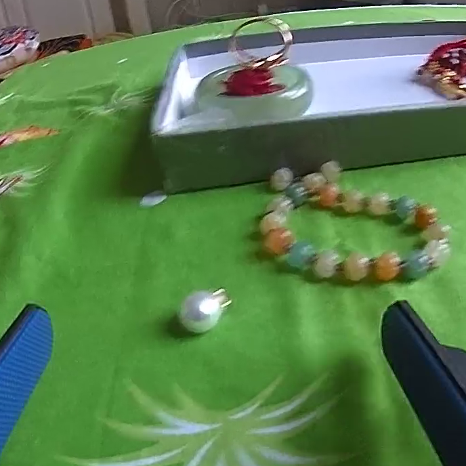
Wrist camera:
Input: Tell me how wide the round pearl charm is. Give it in m.
Output: 0.014m.
Input: When you look at this photo, can you tell me which of the two, the fuzzy green blanket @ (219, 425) or the round pearl charm, is positioned farther away from the camera that took it?
Output: The round pearl charm.
Input: Using depth, how far is the fuzzy green blanket from the round pearl charm @ (197, 311), in m?
Output: 0.039m.
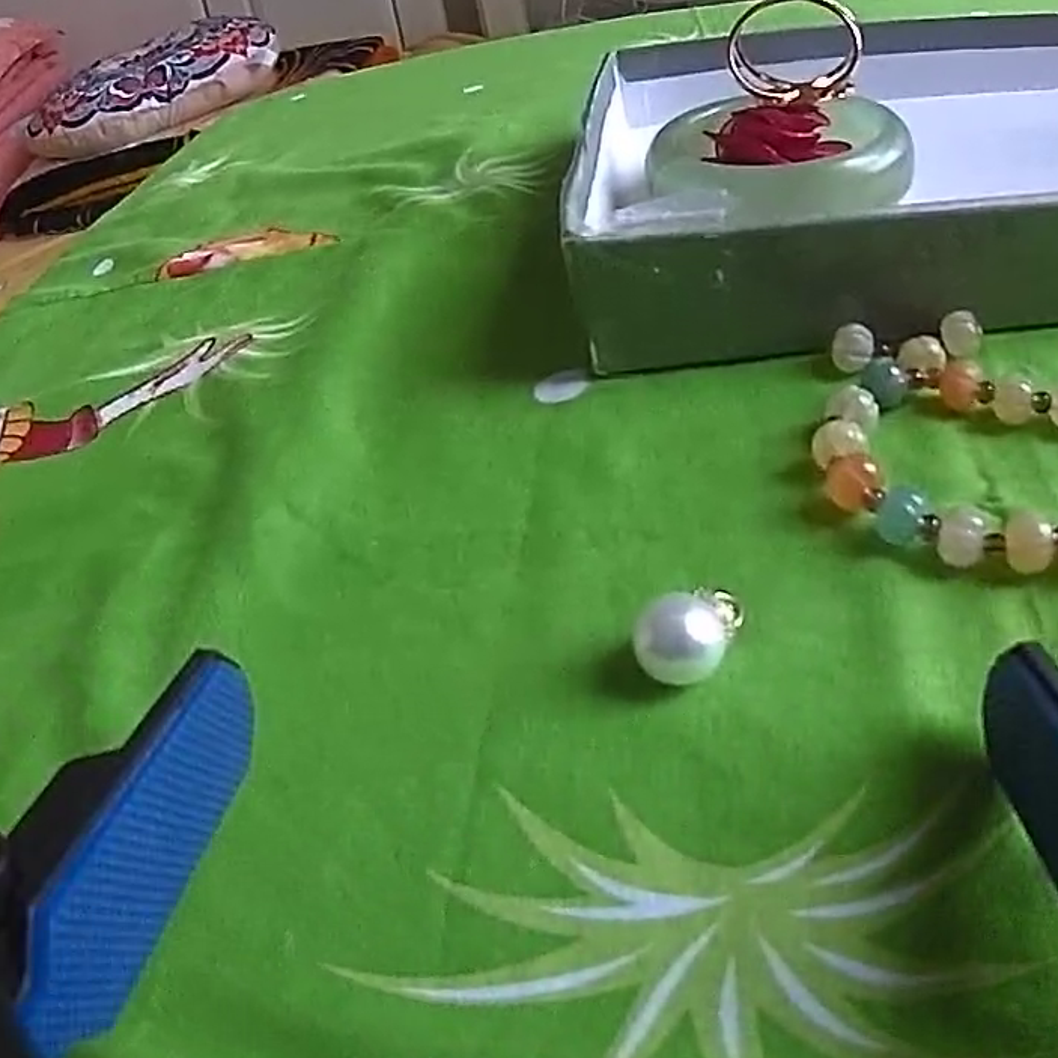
Input: Tell me how wide the loose pearl is. Give it in m.
Output: 0.014m.
Input: When you look at this photo, can you tell me which of the two, the loose pearl or the jade disc, is positioned farther away from the camera that took it?
Output: The jade disc.
Input: Using depth, how far is the jade disc @ (781, 160) from the loose pearl @ (676, 641), in m?
Output: 0.156m.
